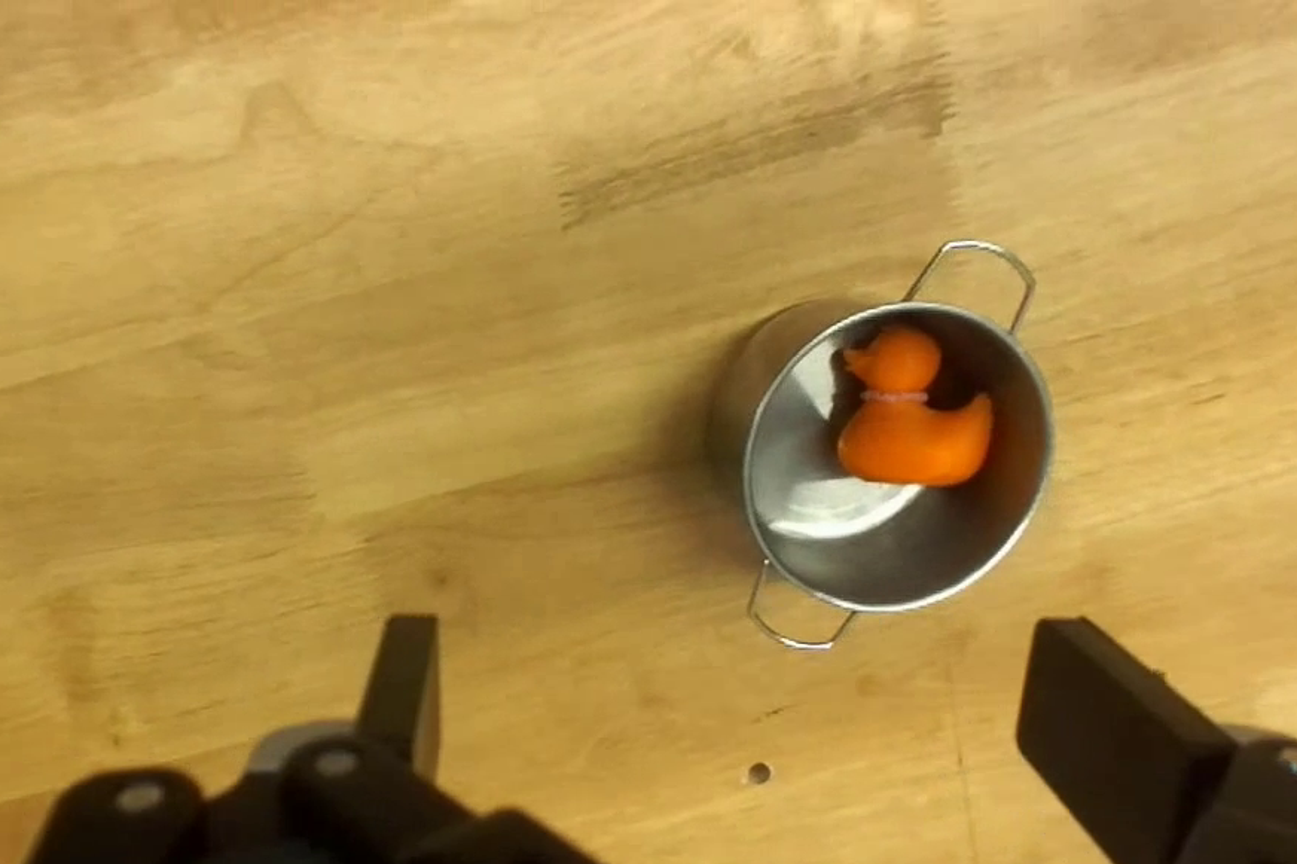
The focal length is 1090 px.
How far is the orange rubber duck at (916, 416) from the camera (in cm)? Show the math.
Actual span ~ 5.0 cm
Edges: (912, 484), (922, 331)
Apparent span = sqrt((922 - 912)**2 + (484 - 331)**2) = 153 px
Depth = focal length * actual span / apparent span = 1090 * 5.0 / 153 = 35.6 cm
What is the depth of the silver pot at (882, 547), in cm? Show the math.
Actual span ~ 10.8 cm
Edges: (743, 505), (1043, 381)
Apparent span = sqrt((1043 - 743)**2 + (505 - 381)**2) = 325 px
Depth = focal length * actual span / apparent span = 1090 * 10.8 / 325 = 36.2 cm
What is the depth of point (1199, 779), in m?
0.122
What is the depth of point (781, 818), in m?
0.441
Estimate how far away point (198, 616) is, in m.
0.411
